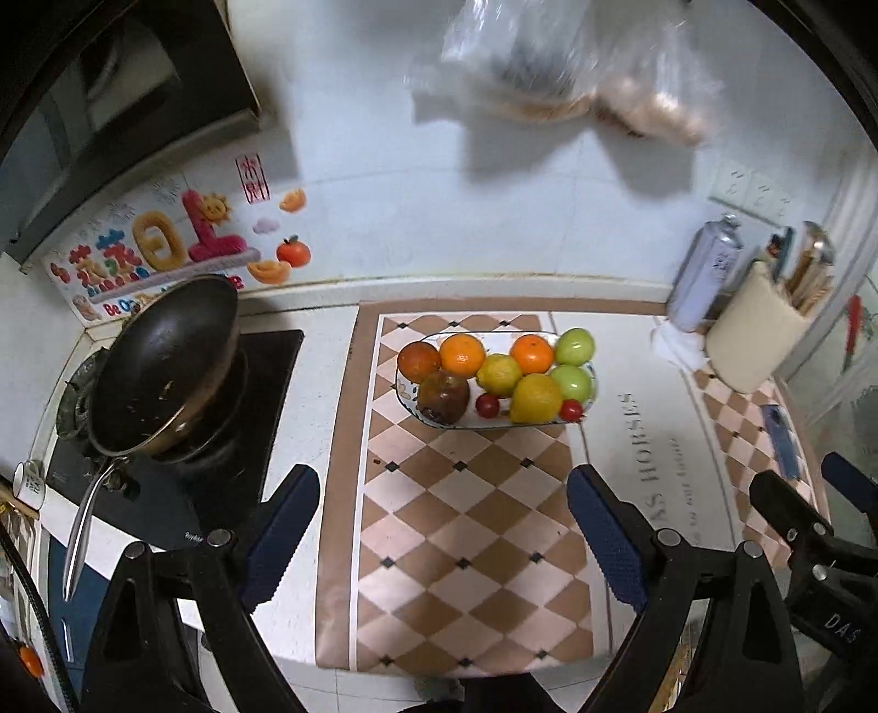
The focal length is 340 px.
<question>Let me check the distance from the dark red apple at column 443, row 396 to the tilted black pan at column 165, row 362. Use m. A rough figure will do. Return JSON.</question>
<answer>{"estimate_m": 0.47}</answer>
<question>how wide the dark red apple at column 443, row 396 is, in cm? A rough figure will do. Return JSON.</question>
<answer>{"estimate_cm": 6}</answer>
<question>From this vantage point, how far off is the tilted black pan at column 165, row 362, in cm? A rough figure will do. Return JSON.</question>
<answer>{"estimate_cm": 42}</answer>
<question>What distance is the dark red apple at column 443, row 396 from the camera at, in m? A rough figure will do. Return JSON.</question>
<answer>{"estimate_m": 0.39}</answer>
